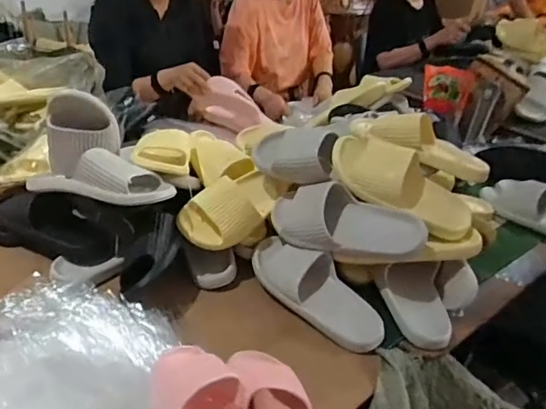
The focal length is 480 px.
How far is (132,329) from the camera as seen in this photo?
2.202 ft

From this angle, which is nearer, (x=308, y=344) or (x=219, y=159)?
(x=308, y=344)

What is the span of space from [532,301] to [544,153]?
22.27 inches

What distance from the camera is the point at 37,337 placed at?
0.631 metres

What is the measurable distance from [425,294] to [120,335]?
0.519 m

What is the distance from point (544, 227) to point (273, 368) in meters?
0.883

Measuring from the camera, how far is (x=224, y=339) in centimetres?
75.2

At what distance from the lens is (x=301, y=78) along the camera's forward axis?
2172 mm

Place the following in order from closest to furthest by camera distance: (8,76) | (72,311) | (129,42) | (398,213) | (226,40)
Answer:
(72,311), (398,213), (8,76), (129,42), (226,40)

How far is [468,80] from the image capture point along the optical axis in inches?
65.17

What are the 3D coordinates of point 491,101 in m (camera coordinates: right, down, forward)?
(0.691, -0.321, 1.624)

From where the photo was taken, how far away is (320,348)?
74.1 cm

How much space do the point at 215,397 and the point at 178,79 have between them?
1.032 m

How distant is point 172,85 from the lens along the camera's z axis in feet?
4.620

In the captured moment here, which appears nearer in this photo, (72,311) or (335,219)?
(72,311)

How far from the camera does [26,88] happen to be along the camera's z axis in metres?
1.281

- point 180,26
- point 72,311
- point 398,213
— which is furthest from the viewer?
point 180,26

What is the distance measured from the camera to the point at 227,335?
0.760 metres

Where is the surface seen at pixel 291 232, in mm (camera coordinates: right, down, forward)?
(30, 50, 828)

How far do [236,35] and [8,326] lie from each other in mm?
1456

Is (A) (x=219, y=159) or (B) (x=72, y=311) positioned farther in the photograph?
(A) (x=219, y=159)

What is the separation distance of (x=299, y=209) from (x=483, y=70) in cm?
111.2

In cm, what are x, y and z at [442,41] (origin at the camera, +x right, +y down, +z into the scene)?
(79.3, -75.9, 242.2)
